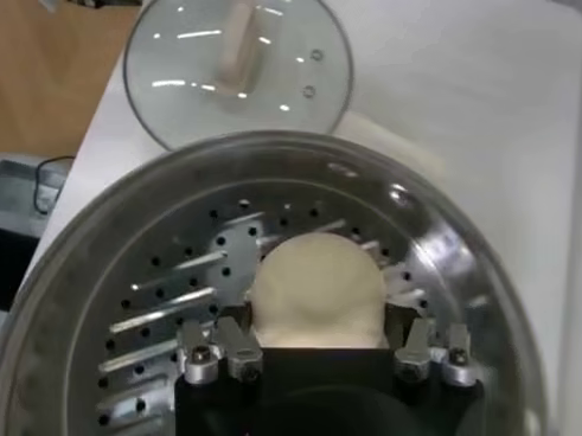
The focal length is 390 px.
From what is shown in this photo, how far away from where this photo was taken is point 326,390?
13.7 cm

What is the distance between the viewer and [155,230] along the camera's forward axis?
288 mm

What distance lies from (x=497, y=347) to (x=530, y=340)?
0.059 ft

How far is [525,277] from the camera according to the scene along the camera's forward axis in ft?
1.48

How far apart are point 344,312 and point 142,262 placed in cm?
15.7

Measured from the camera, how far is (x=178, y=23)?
0.50m

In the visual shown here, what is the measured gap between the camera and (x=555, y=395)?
0.41m

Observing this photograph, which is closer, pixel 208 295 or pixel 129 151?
pixel 208 295

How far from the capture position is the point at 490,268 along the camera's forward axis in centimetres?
22.5

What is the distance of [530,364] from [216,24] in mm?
499

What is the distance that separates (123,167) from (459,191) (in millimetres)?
404

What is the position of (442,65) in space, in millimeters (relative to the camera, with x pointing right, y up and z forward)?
(202, 203, 511)

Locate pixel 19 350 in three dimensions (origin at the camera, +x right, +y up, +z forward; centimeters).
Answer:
(-14.7, -7.2, 21.1)

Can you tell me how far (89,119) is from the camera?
4.120 ft

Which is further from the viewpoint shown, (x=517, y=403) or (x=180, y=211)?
(x=180, y=211)

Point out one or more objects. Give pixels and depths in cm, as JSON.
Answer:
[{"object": "baozi", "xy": [315, 284], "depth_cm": 21.3}, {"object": "perforated tray", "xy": [153, 320], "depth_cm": 27.6}]

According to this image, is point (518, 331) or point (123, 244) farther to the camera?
point (123, 244)

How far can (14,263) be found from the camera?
2.750 feet
